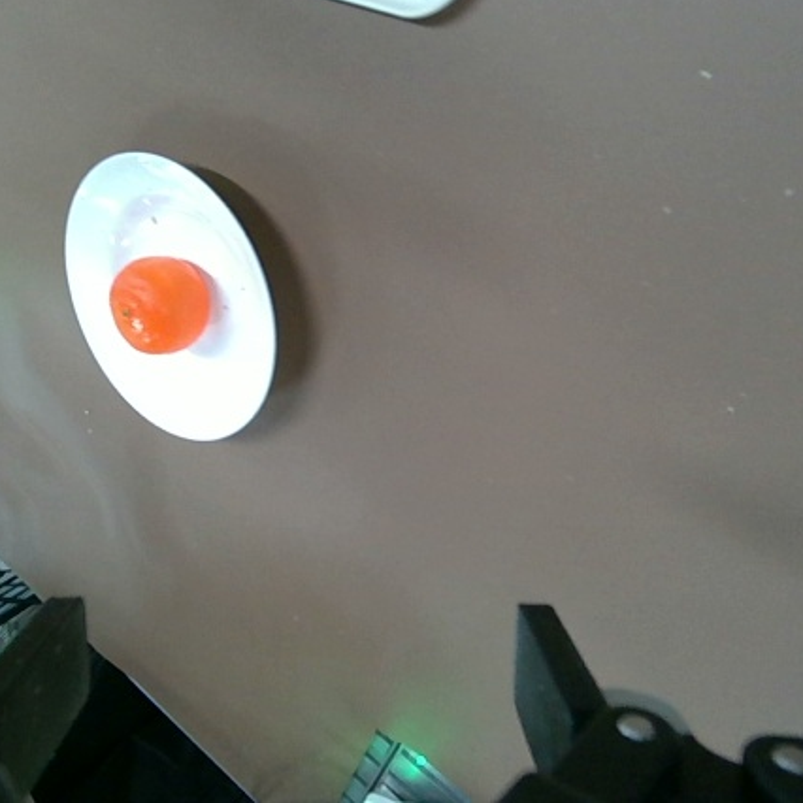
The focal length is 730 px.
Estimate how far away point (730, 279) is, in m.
0.35
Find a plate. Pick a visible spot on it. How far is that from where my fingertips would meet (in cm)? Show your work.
Where the fingertips would meet: at (307, 619), depth ≈ 16.4 cm
Plate: at (185, 393), depth ≈ 59.2 cm
Ahead = object depth − fingertip depth = 59.2 − 16.4 = 42.8 cm
Right of the fingertips ≈ -12.7 cm
Down from the fingertips ≈ -2.8 cm
Straight-line distance = √(ahead² + right² + down²) = √(42.8² + (-12.7)² + (-2.8)²) = 44.7 cm
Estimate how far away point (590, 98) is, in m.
0.36
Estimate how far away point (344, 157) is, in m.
0.46
